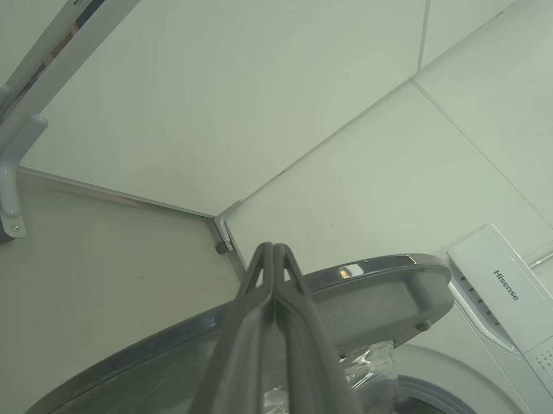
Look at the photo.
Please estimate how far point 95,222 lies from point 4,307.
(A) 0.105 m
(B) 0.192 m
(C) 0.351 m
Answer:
(C) 0.351 m
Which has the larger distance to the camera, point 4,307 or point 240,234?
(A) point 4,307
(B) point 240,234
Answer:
(B) point 240,234
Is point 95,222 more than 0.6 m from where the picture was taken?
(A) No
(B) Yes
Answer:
(B) Yes
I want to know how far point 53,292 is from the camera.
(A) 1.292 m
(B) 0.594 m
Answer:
(B) 0.594 m
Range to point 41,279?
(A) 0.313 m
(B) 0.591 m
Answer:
(B) 0.591 m
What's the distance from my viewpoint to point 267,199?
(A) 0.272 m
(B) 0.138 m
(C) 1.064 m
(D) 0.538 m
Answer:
(C) 1.064 m
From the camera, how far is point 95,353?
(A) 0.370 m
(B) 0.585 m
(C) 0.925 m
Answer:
(B) 0.585 m
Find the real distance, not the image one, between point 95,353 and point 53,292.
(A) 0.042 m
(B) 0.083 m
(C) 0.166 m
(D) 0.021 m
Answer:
(C) 0.166 m
